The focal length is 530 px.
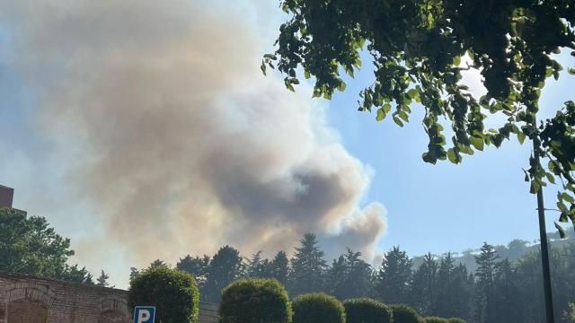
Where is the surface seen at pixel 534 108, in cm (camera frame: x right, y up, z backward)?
(424, 92, -905)

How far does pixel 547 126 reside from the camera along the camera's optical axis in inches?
339

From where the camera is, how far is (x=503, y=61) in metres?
8.18

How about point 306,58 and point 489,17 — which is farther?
point 306,58

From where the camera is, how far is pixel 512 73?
27.4 ft

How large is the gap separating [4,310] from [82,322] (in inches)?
141

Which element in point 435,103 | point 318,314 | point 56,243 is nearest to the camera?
point 435,103

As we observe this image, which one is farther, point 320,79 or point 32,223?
point 32,223

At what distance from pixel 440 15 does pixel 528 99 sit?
2.07m

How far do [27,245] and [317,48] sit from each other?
69262 millimetres

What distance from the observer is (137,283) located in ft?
66.7

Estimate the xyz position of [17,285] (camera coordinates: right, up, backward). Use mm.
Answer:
(-10732, -4946, -20953)

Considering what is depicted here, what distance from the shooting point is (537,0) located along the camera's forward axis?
307 inches

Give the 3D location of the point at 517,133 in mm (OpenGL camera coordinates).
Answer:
(4040, 496, -9242)

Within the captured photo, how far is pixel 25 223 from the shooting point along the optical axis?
238 ft

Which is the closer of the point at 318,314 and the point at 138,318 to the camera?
the point at 138,318

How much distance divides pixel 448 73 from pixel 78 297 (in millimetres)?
19994

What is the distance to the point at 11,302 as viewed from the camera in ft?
67.5

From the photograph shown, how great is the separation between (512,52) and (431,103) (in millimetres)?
1619

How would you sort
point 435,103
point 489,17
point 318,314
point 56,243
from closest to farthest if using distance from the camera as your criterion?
point 489,17 < point 435,103 < point 318,314 < point 56,243

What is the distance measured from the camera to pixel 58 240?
249 feet

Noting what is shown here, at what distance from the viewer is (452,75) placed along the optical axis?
8.77 m

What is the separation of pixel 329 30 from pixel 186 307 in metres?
13.7
